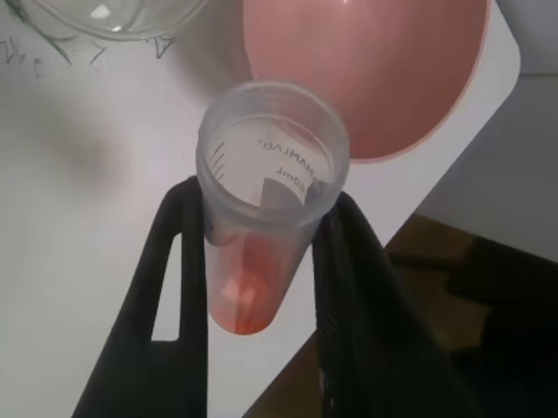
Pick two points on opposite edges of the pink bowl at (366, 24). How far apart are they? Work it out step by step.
Actual span ≈ 13.0 cm
Edges: (249, 57), (477, 57)
Apparent span = 477 - 249 = 228 px
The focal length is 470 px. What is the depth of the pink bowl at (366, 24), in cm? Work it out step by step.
Distance = focal length · actual span / apparent span = 470 · 13.0 / 228 = 26.8 cm
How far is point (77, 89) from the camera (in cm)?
25.7
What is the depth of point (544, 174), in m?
0.509
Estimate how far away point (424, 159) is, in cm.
36.4
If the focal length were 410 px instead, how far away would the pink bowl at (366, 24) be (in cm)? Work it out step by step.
Distance = focal length · actual span / apparent span = 410 · 13.0 / 228 = 23.4 cm
